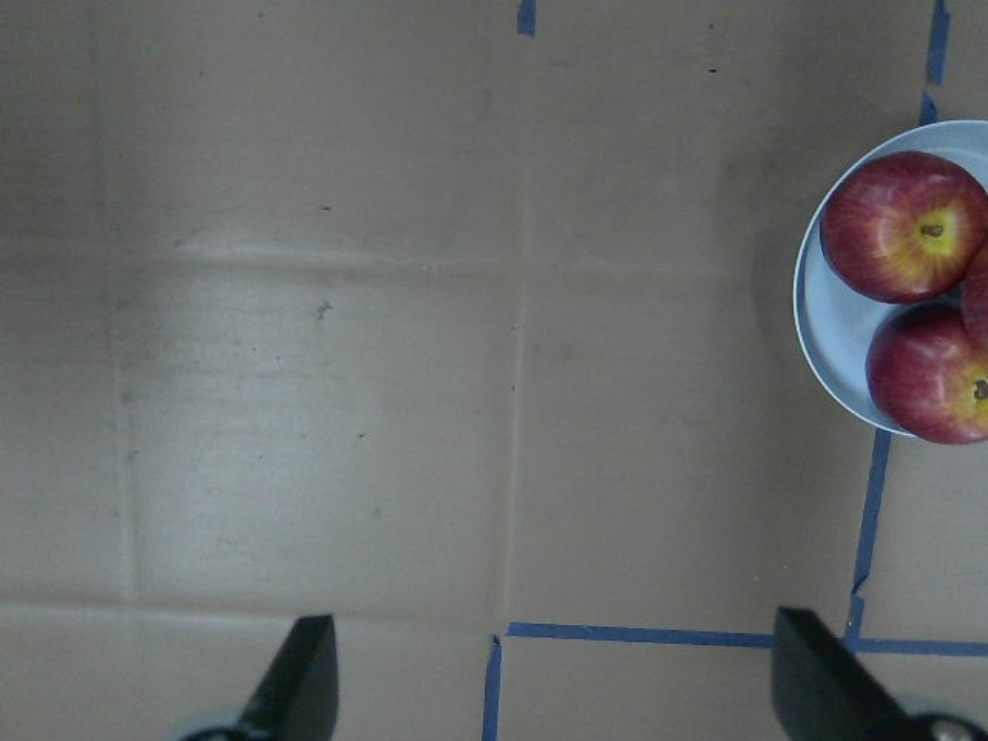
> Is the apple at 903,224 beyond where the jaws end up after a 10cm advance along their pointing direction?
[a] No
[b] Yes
b
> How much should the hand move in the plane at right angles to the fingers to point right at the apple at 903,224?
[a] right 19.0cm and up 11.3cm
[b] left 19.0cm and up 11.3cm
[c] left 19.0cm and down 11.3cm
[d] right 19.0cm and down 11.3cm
a
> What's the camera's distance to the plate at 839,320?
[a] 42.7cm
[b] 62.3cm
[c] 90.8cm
a
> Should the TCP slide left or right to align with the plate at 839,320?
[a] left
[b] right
b
